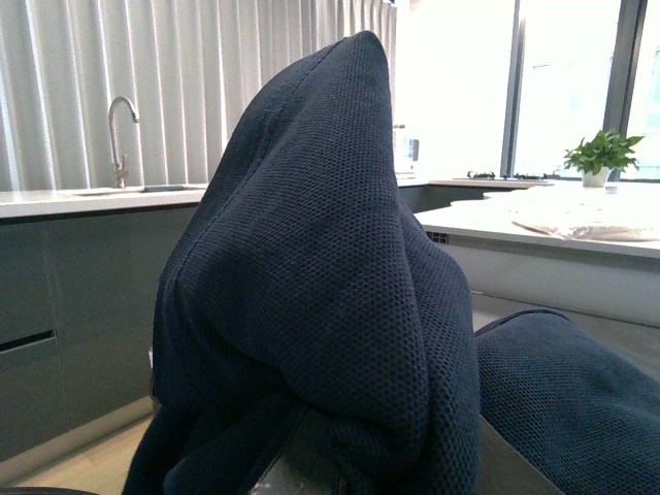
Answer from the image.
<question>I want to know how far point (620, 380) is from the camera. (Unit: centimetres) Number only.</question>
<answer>12</answer>
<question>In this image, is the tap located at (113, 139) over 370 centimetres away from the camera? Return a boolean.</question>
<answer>False</answer>
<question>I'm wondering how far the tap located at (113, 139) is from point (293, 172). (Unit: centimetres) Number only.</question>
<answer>188</answer>
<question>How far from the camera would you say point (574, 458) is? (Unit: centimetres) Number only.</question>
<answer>10</answer>
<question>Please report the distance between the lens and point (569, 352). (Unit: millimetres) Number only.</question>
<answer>124</answer>
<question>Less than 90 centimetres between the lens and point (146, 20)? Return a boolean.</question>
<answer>False</answer>
